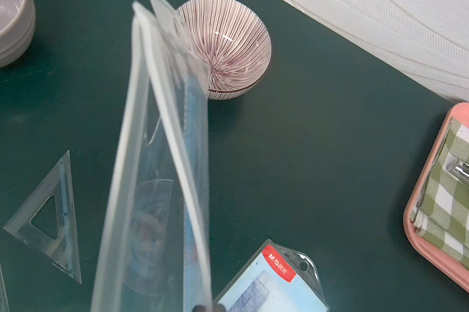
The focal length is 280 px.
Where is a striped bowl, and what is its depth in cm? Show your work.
Location: (227, 29)
Edge pixels: (198, 53), (266, 29)
Size in pixels = √((266 − 198)² + (53 − 29)²) = 72 px
Physical size ≈ 8.0 cm
Distance = focal length × physical size ÷ size in pixels = 280 × 8.0 ÷ 72 = 31.1 cm
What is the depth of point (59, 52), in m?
0.324
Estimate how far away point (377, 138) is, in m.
0.362
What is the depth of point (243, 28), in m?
0.329
